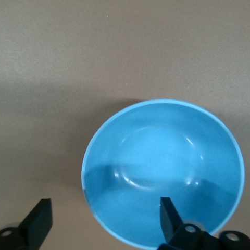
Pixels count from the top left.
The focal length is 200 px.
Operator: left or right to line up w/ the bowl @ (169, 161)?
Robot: right
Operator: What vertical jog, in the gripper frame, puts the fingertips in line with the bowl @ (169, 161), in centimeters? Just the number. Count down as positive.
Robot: -2.2
